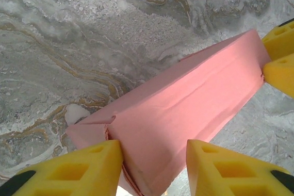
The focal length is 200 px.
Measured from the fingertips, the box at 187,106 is 0.034m away.
